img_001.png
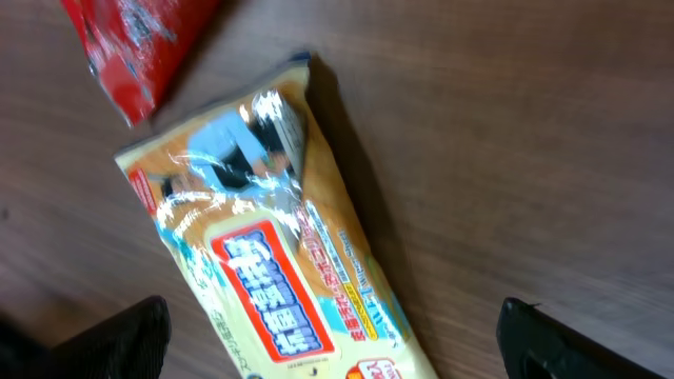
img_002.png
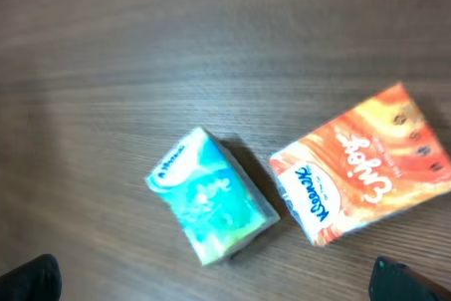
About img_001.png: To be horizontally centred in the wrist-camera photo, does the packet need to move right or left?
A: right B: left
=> A
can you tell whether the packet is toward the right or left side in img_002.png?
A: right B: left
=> A
